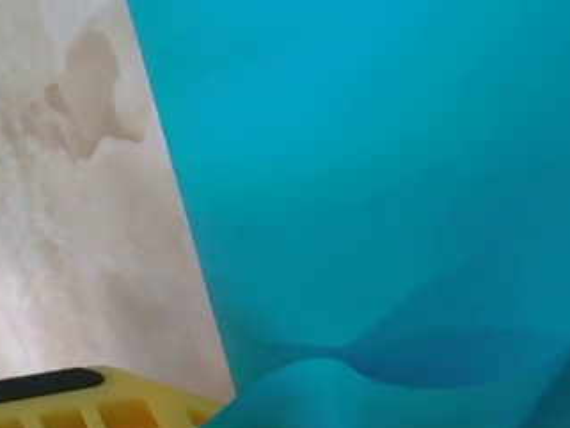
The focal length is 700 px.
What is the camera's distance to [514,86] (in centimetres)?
8.7

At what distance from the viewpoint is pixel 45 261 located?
0.211m

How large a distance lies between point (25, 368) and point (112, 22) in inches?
5.83

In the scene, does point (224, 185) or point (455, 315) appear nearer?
point (455, 315)

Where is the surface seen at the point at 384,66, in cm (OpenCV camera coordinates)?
(1.4, -2.1, 10.2)

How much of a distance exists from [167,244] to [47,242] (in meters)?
0.068

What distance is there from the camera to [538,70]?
85mm

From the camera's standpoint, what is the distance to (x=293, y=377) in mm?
126

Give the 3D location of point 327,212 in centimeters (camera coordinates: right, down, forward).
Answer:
(0.7, 0.0, 11.6)

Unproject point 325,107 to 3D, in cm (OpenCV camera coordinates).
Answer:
(0.6, -1.6, 11.2)

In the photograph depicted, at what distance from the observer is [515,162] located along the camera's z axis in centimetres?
8.9

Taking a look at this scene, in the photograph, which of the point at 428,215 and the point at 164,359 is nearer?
the point at 428,215

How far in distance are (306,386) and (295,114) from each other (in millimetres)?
48

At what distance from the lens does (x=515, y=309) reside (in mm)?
93

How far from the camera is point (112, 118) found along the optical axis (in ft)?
0.529

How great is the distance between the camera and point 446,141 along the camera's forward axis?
9.6 cm

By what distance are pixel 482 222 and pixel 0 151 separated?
0.168m

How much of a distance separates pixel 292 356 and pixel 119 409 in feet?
0.114

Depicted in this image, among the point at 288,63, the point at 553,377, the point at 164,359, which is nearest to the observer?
the point at 553,377

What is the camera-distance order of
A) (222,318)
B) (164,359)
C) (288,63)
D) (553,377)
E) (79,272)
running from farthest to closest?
(79,272) → (164,359) → (222,318) → (288,63) → (553,377)

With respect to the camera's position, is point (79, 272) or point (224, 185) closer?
point (224, 185)

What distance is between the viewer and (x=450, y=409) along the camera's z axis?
4.08 inches

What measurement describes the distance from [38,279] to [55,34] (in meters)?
0.082
